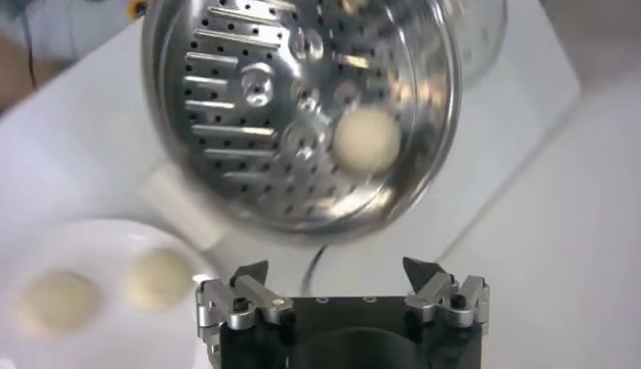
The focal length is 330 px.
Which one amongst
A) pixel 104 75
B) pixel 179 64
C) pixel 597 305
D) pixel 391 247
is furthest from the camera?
pixel 597 305

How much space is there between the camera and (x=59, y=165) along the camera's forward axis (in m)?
0.41

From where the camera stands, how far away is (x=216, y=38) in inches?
12.81

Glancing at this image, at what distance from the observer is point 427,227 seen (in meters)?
0.59

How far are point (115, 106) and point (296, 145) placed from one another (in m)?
0.26

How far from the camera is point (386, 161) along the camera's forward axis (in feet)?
1.19

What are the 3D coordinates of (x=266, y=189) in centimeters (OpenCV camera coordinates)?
(-6.0, -0.2, 35.6)

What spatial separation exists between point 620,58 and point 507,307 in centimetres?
61.8

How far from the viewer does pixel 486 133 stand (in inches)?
24.56

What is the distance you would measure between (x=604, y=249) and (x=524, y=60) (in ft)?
1.28

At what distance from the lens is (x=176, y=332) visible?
0.47m

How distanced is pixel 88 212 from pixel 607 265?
0.88 m

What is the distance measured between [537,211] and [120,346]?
698 mm

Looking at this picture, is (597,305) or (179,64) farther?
(597,305)

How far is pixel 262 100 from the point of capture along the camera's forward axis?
34.5cm

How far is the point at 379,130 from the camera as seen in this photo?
0.35 metres

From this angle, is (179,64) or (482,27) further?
(482,27)

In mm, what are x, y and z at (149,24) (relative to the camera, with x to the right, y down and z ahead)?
(-128, -123, 242)

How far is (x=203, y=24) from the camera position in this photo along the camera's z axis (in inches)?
12.60

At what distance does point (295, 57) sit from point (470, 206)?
0.44 meters

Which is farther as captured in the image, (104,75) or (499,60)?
(499,60)

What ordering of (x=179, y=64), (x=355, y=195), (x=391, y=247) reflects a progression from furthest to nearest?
(x=391, y=247)
(x=355, y=195)
(x=179, y=64)

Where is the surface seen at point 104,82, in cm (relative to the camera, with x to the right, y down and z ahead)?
(-28.5, -14.1, 42.6)
